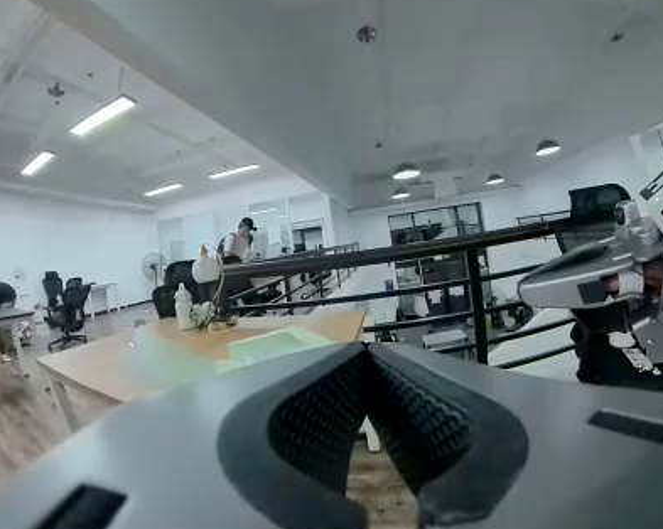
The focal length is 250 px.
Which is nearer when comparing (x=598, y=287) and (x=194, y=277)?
(x=598, y=287)

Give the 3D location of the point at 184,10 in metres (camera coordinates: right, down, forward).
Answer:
(-0.957, -1.429, 0.968)

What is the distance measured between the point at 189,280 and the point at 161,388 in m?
1.062

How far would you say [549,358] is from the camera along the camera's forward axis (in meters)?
1.219

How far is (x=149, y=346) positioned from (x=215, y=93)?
1.623 m

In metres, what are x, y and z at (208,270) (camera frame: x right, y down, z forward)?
(-0.598, 0.041, 1.213)

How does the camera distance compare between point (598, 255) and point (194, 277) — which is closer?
point (598, 255)

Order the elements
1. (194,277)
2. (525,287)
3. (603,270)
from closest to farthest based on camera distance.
(603,270), (525,287), (194,277)

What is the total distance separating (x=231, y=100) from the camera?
66.72 inches

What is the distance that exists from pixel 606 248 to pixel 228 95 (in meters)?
2.225

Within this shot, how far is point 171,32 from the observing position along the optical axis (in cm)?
97.3

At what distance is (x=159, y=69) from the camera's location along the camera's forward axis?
3.577 feet

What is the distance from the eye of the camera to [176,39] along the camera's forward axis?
102.9cm

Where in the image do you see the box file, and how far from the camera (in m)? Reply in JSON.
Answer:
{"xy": [269, 344], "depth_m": 0.846}

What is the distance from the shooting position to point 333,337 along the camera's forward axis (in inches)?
35.54

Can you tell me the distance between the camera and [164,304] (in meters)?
1.530

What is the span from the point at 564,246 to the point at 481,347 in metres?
0.694

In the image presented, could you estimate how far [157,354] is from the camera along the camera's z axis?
0.904 metres
